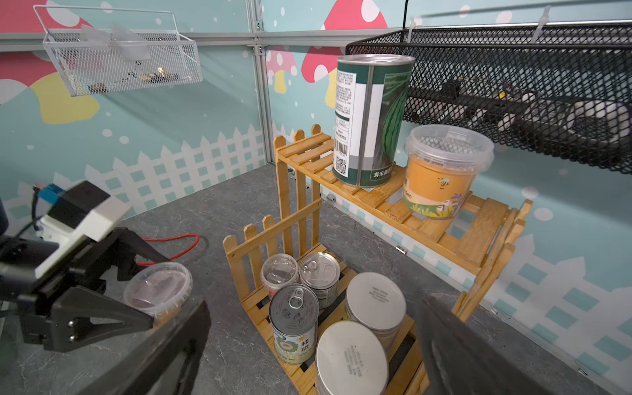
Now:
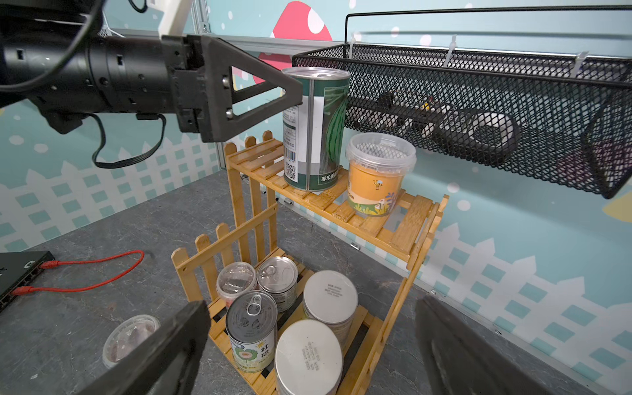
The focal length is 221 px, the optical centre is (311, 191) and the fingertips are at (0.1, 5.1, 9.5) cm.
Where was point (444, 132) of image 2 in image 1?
[531, 124]
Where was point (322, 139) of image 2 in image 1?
[378, 131]
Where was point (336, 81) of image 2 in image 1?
[398, 67]
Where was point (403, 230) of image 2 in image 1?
[471, 238]
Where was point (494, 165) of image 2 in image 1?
[604, 166]
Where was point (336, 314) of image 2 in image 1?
[382, 321]
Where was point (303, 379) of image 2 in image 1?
[345, 383]
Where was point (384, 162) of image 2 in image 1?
[454, 158]
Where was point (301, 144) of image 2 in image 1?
[354, 137]
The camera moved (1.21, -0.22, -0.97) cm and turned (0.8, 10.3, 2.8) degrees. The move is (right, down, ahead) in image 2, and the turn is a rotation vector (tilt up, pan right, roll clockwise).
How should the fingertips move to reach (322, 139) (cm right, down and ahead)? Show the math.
Match in image 1: (378, 131)
Lens distortion: small
With the camera's turn undone = (378, 131) rotated by (-0.8, -10.3, -2.8) degrees = (334, 134)
Disparity in x = 334 - 322 = 12 px
Pixels from centre = 334 - 311 = 23 px
Depth = (focal length * move right - pixels from centre * move ahead) / disparity = (221 * 1.21 - 23 * (-0.97)) / 12 = (267.41 - (-22.31)) / 12 = 289.72 / 12 = 24.1 cm
Right of the camera ≈ 1.2 cm
Down from the camera ≈ -5.3 cm
Offset = (right, down, depth) - fingertips = (1.2, -5.3, 24.1) - (0.1, 5.1, 9.5) = (1.1, -10.4, 14.6) cm
Is that point where the fingertips would close? no
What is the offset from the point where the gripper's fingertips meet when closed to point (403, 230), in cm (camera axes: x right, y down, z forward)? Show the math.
Match in image 1: (471, 238)
Lens distortion: small
With the camera's turn undone = (471, 238) rotated by (-0.8, -10.3, -2.8) degrees = (419, 230)
Disparity in x = 419 - 403 = 16 px
Pixels from centre = 419 - 311 = 108 px
Depth = (focal length * move right - pixels from centre * move ahead) / disparity = (221 * 1.21 - 108 * (-0.97)) / 16 = (267.41 - (-104.76)) / 16 = 372.17 / 16 = 23.3 cm
Right of the camera ≈ 9.7 cm
Down from the camera ≈ 3.8 cm
Offset = (right, down, depth) - fingertips = (9.7, 3.8, 23.3) - (0.1, 5.1, 9.5) = (9.6, -1.3, 13.8) cm
Is that point where the fingertips would close? no
